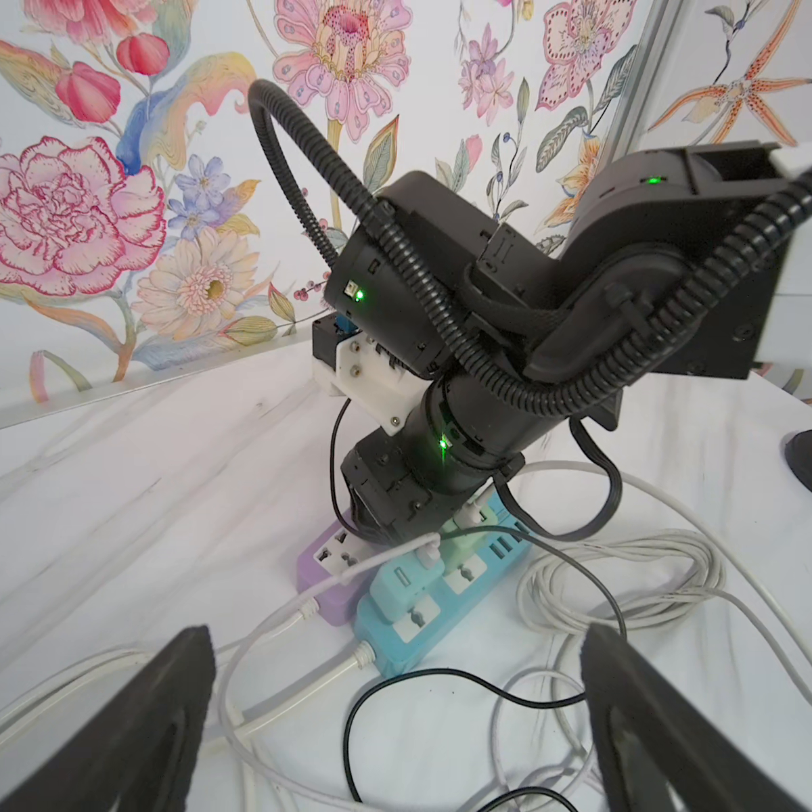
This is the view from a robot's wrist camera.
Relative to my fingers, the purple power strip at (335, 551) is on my left.
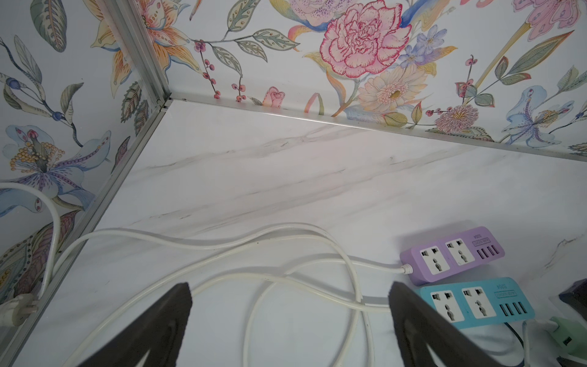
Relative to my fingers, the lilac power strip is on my right.
